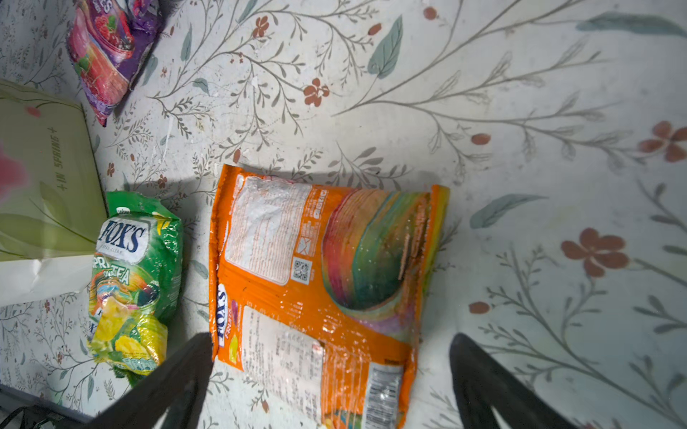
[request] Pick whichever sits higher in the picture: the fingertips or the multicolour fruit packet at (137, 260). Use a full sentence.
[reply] In the picture, the multicolour fruit packet at (137, 260) appears higher than the fingertips.
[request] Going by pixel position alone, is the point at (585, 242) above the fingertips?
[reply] Yes.
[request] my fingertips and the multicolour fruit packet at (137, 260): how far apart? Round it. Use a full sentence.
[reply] The straight-line distance between the gripper tips and the multicolour fruit packet at (137, 260) is 7 inches.
